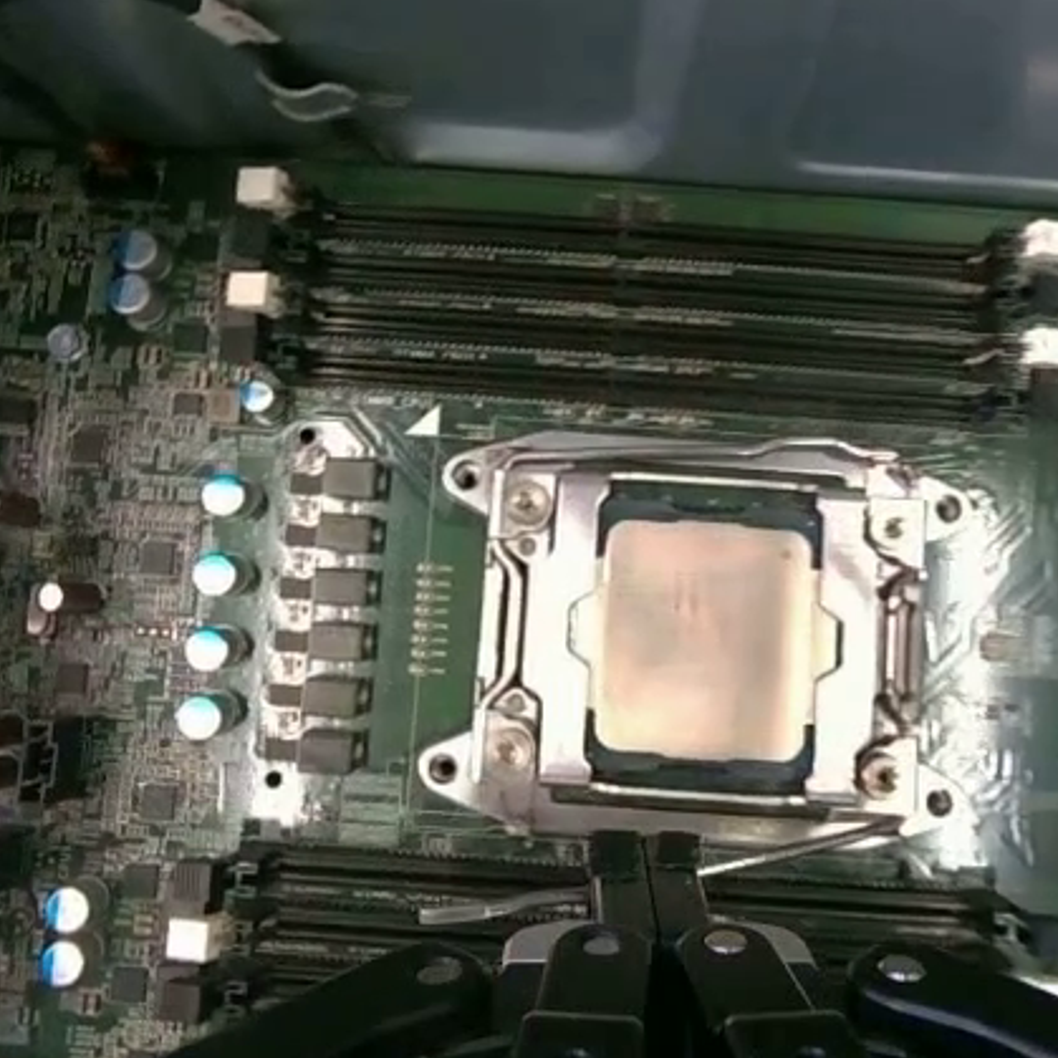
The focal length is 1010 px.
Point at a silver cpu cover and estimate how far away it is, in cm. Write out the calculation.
Location: (715, 642)
Endpoints: (483, 627), (920, 646)
Span in the image = √((920 - 483)² + (646 - 627)²) = 437 px
Actual span ≈ 8.2 cm
Depth = focal length × actual span / span in the image = 1010 × 8.2 / 437 = 19.0 cm
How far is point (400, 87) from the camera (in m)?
0.183
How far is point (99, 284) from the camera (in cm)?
20.0
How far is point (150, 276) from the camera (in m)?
0.195
